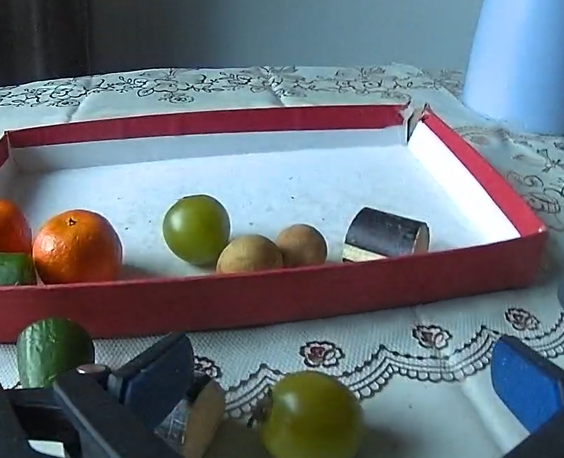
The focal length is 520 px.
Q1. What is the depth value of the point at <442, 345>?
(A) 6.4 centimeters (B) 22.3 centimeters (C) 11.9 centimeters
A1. (B) 22.3 centimeters

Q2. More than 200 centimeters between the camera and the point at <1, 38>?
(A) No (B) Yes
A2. (A) No

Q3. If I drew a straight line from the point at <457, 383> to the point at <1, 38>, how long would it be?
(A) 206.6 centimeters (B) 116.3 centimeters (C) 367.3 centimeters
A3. (B) 116.3 centimeters

